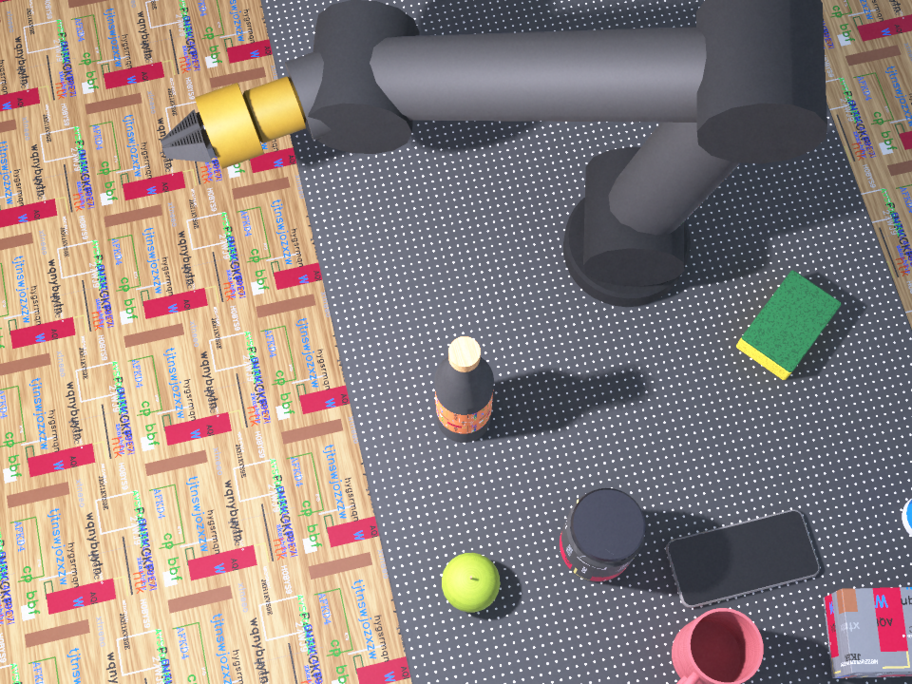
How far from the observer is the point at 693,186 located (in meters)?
1.23

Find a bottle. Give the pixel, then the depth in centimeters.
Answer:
[464, 391], 126.3 centimeters

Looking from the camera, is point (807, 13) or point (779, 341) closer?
point (807, 13)

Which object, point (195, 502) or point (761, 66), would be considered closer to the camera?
point (761, 66)

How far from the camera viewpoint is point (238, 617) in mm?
2014

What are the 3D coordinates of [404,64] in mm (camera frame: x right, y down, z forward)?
(-50, -270, 1250)

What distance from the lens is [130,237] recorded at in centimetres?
222.1

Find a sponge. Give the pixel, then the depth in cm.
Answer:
[788, 325], 142.2 cm

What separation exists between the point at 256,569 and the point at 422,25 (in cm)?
91.9

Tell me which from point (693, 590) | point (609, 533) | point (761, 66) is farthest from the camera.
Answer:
point (693, 590)

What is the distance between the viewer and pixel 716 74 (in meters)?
1.07

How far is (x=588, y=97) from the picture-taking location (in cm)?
115.6

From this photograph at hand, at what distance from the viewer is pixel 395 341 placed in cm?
145.4

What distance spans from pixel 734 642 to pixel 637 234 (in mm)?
439

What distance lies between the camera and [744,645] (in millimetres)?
1317

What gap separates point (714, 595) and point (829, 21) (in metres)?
1.38

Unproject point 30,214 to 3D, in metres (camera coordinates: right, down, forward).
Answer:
(-0.739, -0.222, 2.235)

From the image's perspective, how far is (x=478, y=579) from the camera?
4.309ft

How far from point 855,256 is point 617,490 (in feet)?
1.46
